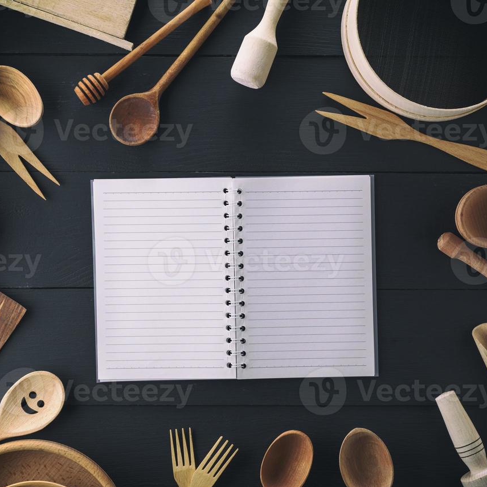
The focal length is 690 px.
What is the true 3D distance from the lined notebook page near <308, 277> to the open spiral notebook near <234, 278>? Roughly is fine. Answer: 3 inches
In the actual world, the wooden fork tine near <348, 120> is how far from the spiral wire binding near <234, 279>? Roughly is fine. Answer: 8 inches
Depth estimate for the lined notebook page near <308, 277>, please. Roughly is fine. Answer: 28 inches
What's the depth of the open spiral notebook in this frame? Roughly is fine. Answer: 28 inches
